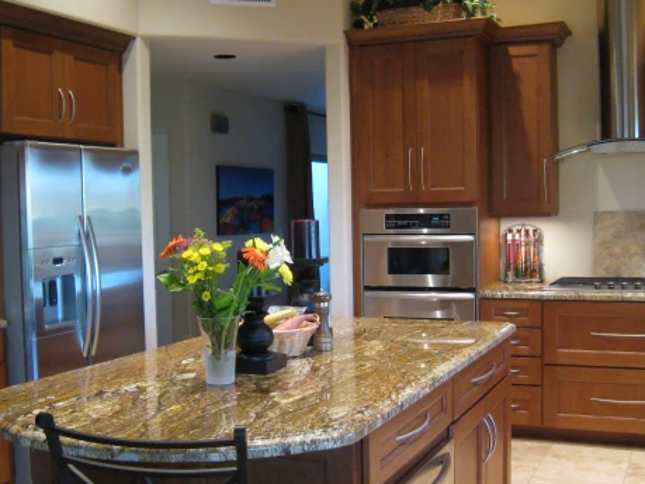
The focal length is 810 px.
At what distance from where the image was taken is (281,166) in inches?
298

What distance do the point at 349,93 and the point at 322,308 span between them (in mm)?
2434

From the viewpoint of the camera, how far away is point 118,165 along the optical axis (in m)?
4.32

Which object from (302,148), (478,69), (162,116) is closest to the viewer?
(478,69)

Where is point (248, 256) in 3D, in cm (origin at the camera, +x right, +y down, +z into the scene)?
(-21, 4, 227)

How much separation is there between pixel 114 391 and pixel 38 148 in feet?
6.35

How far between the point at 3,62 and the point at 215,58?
1.65 m

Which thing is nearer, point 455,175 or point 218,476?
point 218,476

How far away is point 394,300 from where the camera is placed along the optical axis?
4849 millimetres

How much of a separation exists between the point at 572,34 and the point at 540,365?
6.92ft

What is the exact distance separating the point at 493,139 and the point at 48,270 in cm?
274

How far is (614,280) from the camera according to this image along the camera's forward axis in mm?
4853

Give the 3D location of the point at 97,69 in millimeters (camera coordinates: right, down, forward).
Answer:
(-1222, -936, 4404)

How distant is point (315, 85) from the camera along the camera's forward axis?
642 centimetres

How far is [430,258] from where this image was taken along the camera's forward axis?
15.8ft

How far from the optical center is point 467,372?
277 centimetres

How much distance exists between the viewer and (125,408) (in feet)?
6.89

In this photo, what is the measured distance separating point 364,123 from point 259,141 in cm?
237

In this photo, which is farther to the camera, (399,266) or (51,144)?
(399,266)

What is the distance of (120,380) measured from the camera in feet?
8.08

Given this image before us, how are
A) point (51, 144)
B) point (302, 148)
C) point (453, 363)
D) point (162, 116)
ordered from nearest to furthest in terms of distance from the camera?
point (453, 363) → point (51, 144) → point (162, 116) → point (302, 148)

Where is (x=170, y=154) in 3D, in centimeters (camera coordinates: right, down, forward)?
(-117, -68, 622)

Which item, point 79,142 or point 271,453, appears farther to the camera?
point 79,142
